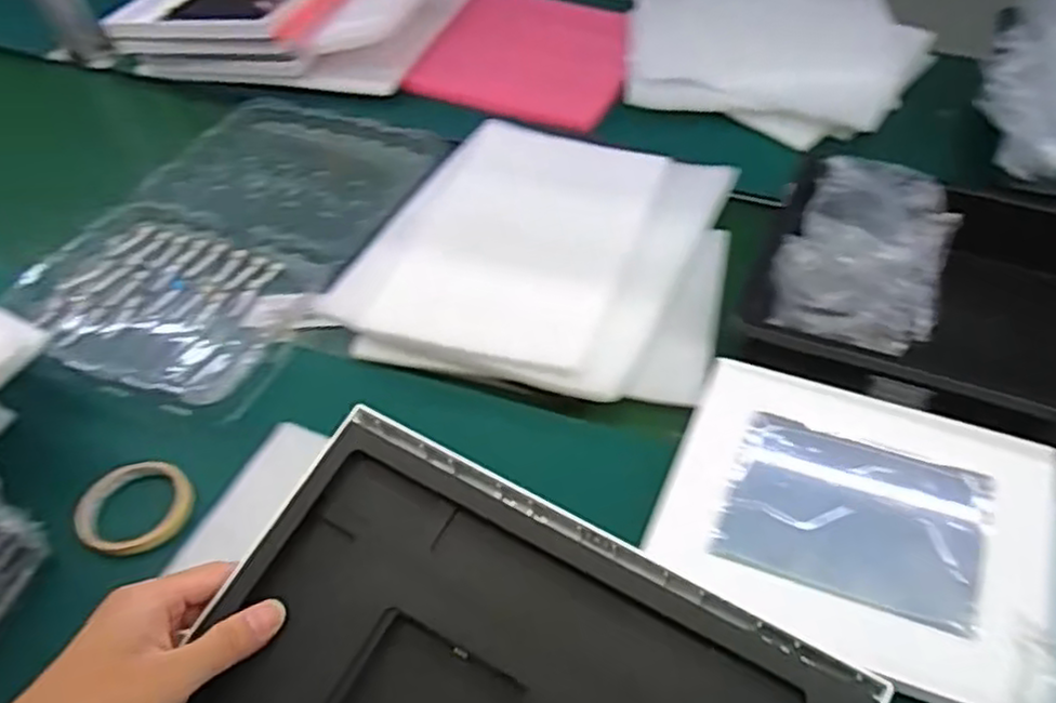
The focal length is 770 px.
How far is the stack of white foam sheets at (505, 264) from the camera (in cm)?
82.1
